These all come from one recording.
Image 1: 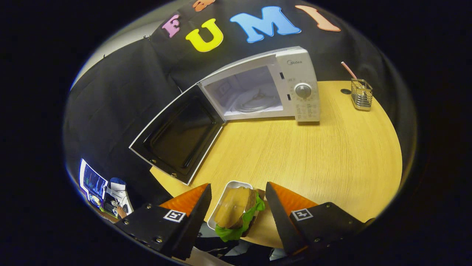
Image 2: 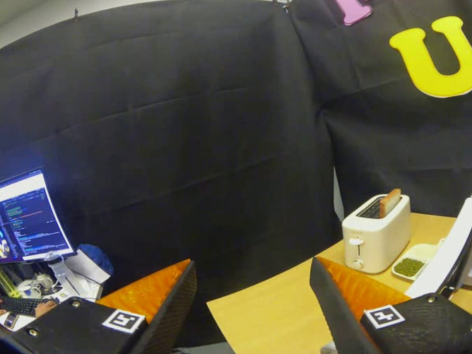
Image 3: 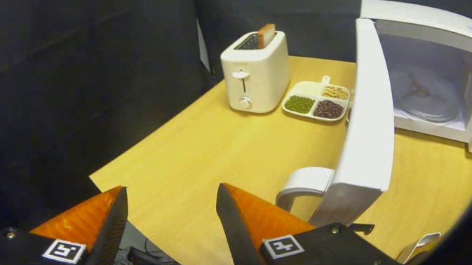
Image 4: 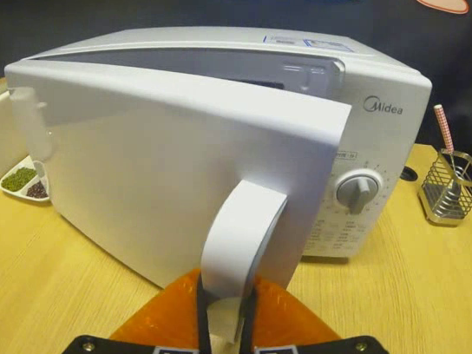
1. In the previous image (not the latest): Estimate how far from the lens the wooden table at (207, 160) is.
475 millimeters
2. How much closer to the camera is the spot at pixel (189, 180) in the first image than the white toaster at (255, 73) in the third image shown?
141 millimeters
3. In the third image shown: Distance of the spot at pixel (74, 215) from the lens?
89 millimeters
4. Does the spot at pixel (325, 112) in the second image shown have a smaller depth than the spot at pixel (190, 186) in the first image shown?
no
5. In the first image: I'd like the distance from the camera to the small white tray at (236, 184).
253 millimeters
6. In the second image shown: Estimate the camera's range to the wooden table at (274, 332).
379 millimeters
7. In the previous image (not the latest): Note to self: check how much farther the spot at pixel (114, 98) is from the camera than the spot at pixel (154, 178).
296 millimeters
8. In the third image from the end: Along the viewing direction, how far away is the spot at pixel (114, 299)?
88 millimeters
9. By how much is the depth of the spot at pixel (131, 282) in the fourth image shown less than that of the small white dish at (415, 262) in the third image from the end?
133 millimeters
